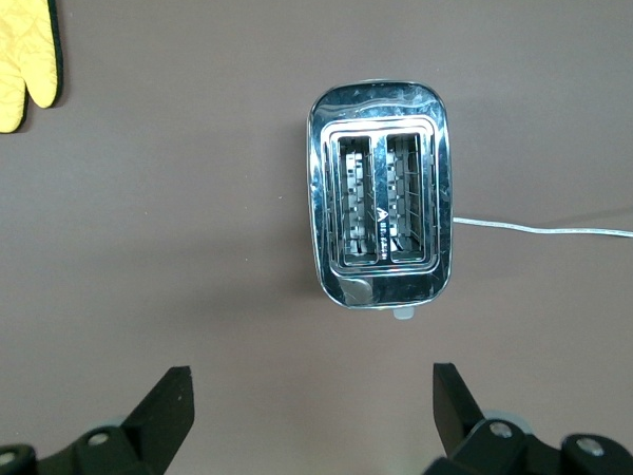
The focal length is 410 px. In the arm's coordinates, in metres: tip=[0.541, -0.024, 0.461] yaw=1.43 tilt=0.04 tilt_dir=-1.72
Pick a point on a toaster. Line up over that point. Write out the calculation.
Toaster: pixel (381, 208)
Going straight down, the gripper lands at: (338, 248)
Error right in the image ~ 0.047 m
Error up in the image ~ 0.042 m
Image right, in the arm's axes = (cos(yaw), sin(yaw)) = (cos(1.43), sin(1.43)) = (0.140, 0.990)
Image up, in the arm's axes = (-sin(yaw), cos(yaw)) = (-0.990, 0.140)
Move = error right * image right + error up * image up = 0.047 * (0.140, 0.990) + 0.042 * (-0.990, 0.140) = (-0.035, 0.052) m
Goal = tip + move = (0.541, -0.024) + (-0.035, 0.052) = (0.506, 0.028) m
Distance to move = sqrt((-0.035)**2 + 0.052**2) = 0.063 m
Already lined up (within 0.02 m)? 0.063 >= 0.02, so no
